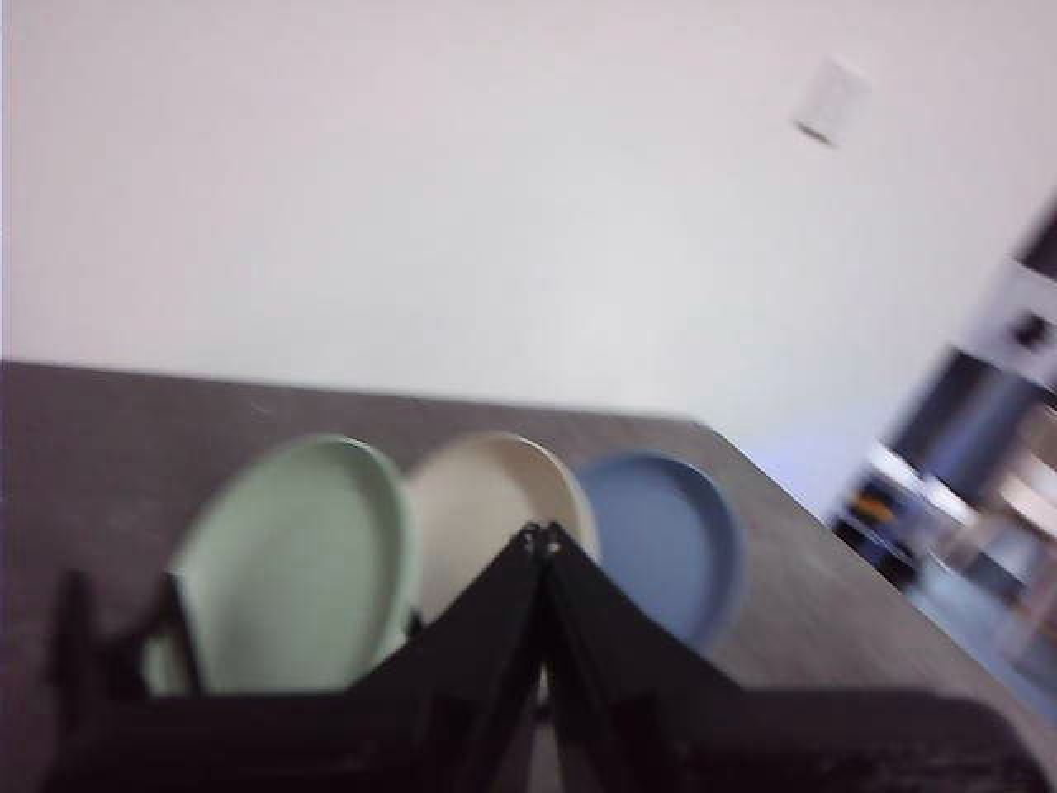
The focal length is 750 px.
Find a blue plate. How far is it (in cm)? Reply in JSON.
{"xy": [661, 536], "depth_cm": 61.3}
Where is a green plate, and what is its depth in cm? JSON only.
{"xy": [294, 564], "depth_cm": 46.5}
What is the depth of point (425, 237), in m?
0.799
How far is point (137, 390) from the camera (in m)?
0.706
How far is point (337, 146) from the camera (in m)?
0.702
